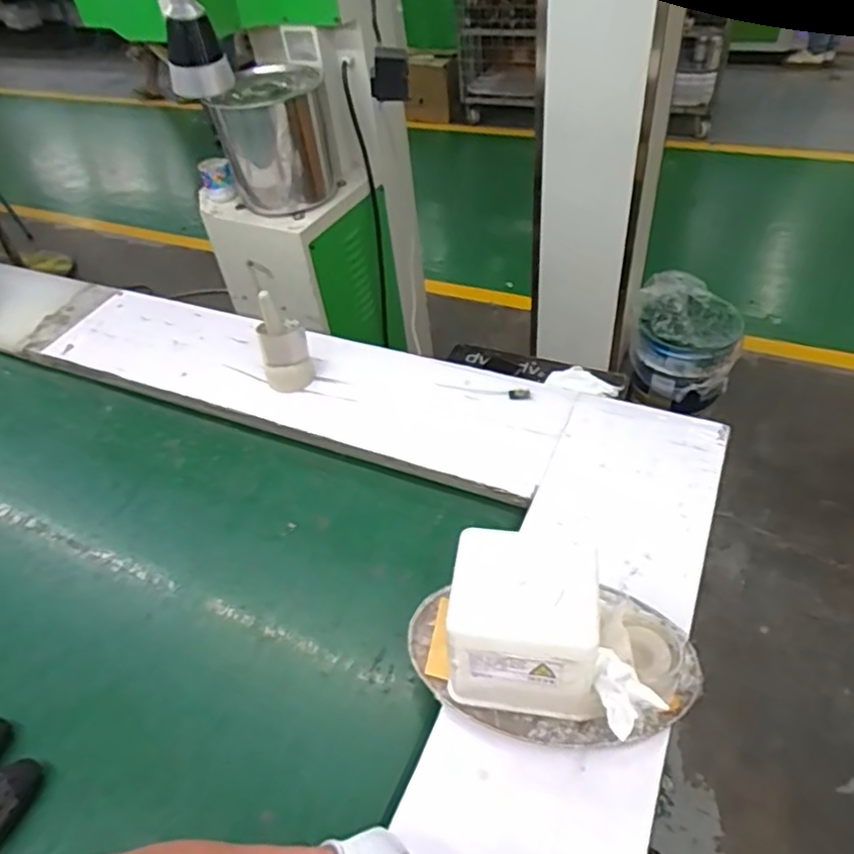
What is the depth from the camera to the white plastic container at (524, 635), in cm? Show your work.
Edge pixels: (524, 532), (524, 713)
Physical span across the view ≈ 20.0 cm
Span in pixels = 713 - 532 = 181 px
Focal length ≈ 640 px
Depth = focal length × physical span / span in pixels = 640 × 20.0 / 181 = 70.7 cm
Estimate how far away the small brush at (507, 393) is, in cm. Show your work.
Edge pixels: (437, 386), (531, 392)
Physical span across the view ≈ 16.6 cm
Span in pixels = √((531 - 437)² + (392 - 386)²) = 94 px
Depth = focal length × physical span / span in pixels = 640 × 16.6 / 94 = 113.0 cm
